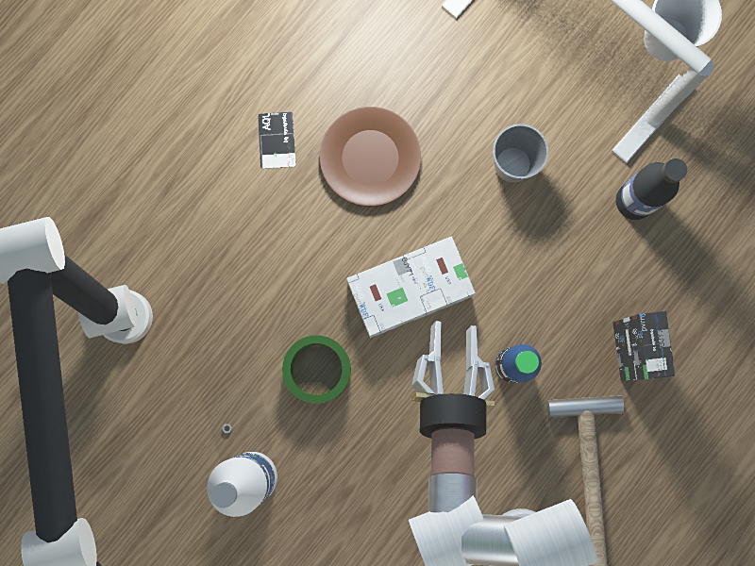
What depth would a depth sensor at the camera report for the spot at (15, 93)?
A: 1.20 m B: 0.61 m C: 1.69 m D: 0.85 m
C
Based on this photo, what's the distance between the bottle seen at (242, 483) and the spot at (374, 539)?
A: 0.31 m B: 0.08 m C: 0.16 m
A
Depth reading at the cup seen at (519, 153)?
A: 3.21 m B: 1.68 m
B
Any idea how far the box seen at (644, 346) is from the cup seen at (519, 153)?
A: 0.79 m B: 0.37 m
B
Range to the bottle seen at (242, 483)?
A: 2.72 m B: 1.40 m
B
Are the camera and the box seen at (644, 346) separated by more than 3 m?
A: No B: Yes
A
How far into the scene is the spot at (455, 249), counting from the camera?
A: 3.49 m B: 1.60 m
B
